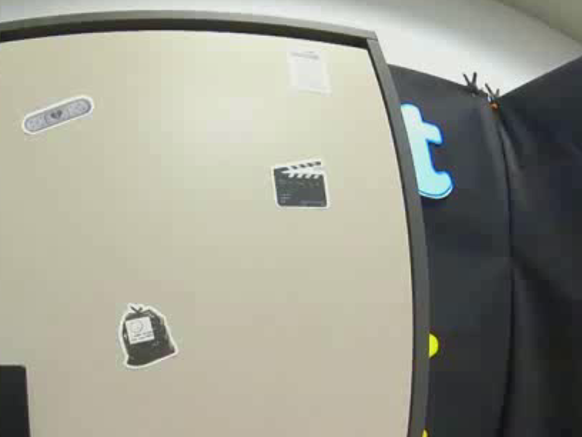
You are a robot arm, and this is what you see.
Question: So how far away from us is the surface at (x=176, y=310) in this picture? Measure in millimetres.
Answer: Close to 317 millimetres.

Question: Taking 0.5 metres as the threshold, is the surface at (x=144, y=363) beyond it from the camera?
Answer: no

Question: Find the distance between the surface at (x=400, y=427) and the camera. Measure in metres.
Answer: It's 0.334 metres away.

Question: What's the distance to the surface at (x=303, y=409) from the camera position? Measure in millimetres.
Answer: Depth: 319 millimetres.

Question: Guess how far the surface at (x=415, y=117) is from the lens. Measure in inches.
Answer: That's 43.6 inches.

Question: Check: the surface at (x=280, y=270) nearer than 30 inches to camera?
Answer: yes

